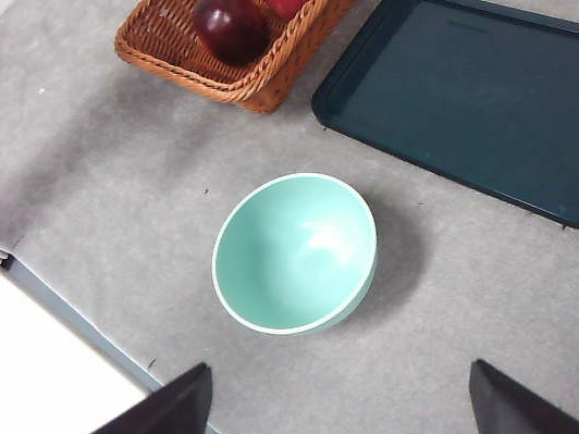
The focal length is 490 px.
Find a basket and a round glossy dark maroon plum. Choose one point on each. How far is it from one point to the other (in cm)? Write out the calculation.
Basket: at (156, 38), depth ≈ 50.0 cm
Round glossy dark maroon plum: at (231, 26), depth ≈ 45.4 cm
Difference in the image plane ≈ 8.7 cm
Depth difference = 50.0 − 45.4 = 4.6 cm
Straight-line distance = √(difference in the image plane² + depth difference²) = √(8.7² + 4.6²) = 9.8 cm
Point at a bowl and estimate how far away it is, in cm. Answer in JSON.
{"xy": [294, 250], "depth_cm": 39.0}
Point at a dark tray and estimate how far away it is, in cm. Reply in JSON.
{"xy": [541, 111], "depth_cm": 37.8}
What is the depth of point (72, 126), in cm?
54.4
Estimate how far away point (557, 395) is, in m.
0.30
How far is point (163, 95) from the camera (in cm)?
52.1
